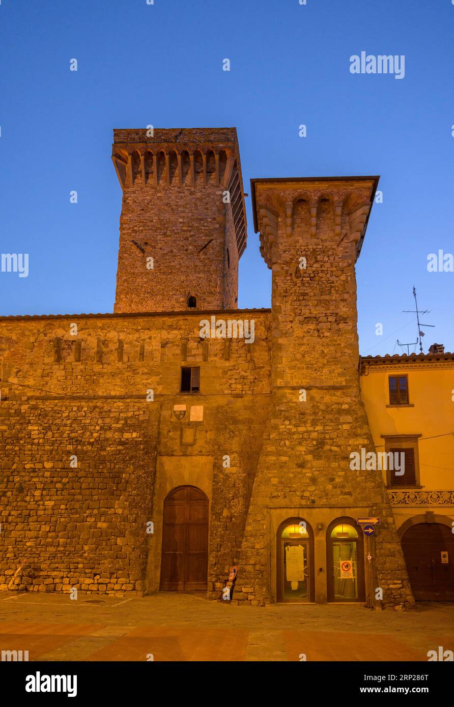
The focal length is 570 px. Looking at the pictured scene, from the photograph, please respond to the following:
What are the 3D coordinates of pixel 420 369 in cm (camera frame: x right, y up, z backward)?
(632, -52, -1862)

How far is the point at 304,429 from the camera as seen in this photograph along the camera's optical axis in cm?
1725

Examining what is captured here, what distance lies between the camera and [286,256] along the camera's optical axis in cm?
1900

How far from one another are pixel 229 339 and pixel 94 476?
20.4 feet

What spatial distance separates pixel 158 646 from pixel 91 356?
11197mm

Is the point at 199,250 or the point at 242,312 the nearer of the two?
the point at 242,312

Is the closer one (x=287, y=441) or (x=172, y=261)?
(x=287, y=441)

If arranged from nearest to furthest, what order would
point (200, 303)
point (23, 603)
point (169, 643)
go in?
point (169, 643) → point (23, 603) → point (200, 303)

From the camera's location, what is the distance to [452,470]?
17812 mm

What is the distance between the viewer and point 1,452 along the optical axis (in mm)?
18797

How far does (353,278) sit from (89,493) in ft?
35.8

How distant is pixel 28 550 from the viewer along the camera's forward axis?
17297mm

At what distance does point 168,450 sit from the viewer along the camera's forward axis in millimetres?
18281

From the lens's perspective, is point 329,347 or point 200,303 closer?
point 329,347

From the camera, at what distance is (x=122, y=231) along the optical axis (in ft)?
96.2

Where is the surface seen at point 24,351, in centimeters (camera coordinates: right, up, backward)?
(-709, 6, -1992)

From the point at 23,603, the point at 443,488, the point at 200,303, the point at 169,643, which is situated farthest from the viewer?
the point at 200,303

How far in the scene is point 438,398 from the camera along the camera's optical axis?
1836cm

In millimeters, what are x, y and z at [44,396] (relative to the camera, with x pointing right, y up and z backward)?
(-6204, -1462, -19391)

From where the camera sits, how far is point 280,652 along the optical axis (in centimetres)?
1004

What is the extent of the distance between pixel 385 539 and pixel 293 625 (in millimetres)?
4342

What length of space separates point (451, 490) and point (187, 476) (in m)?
8.21

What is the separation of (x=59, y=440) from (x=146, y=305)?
10728 mm
